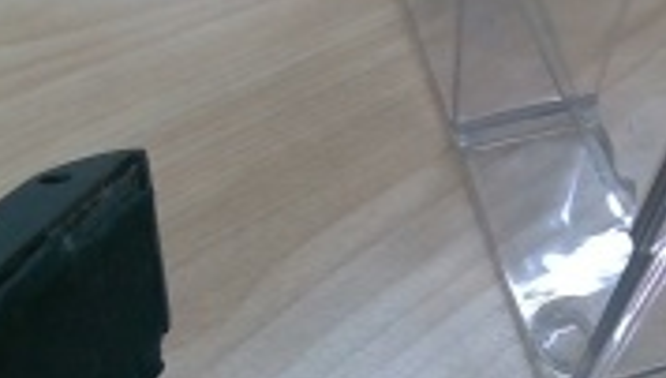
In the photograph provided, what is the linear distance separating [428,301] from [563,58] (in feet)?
0.284

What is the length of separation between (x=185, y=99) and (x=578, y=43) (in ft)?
0.369

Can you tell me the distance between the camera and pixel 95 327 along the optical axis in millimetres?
89

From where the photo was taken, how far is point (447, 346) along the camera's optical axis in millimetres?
185

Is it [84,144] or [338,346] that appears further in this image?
[84,144]

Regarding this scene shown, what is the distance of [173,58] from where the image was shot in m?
0.239

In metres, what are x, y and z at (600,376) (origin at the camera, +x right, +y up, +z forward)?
(0.061, -0.043, 0.178)

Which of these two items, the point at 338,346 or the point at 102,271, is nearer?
the point at 102,271

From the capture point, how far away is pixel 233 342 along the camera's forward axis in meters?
0.191

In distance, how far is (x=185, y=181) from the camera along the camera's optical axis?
0.216 metres

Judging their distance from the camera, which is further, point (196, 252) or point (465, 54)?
point (465, 54)

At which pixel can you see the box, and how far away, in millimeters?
[581, 69], 226 millimeters

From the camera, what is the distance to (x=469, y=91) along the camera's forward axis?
8.84 inches

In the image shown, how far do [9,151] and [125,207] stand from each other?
0.144m

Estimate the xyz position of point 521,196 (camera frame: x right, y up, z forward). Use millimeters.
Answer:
(49, -2, 205)

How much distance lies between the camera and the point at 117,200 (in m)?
0.094

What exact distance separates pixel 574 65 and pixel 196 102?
106 mm

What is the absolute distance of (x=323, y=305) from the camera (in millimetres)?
194
